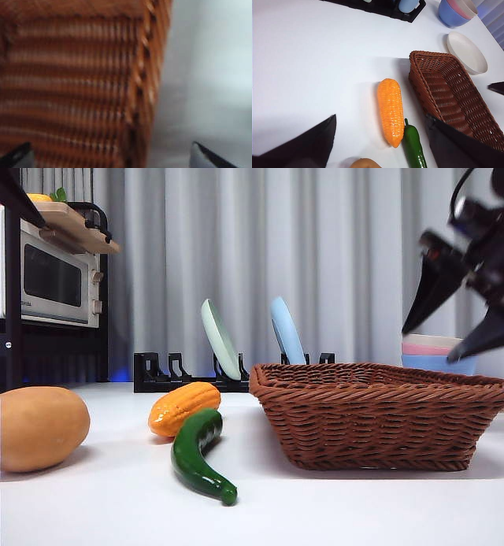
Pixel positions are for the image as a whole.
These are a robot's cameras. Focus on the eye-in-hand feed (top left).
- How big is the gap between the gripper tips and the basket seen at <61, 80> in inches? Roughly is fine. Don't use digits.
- Five inches.
